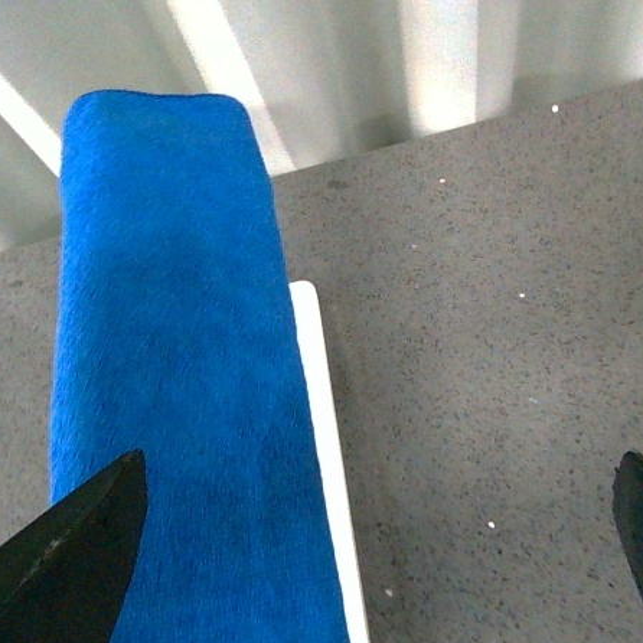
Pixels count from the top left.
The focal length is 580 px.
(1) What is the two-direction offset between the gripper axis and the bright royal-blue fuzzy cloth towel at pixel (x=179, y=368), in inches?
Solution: left: 2.6, then down: 2.0
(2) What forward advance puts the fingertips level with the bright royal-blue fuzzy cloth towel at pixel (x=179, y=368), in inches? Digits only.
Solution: 4.7
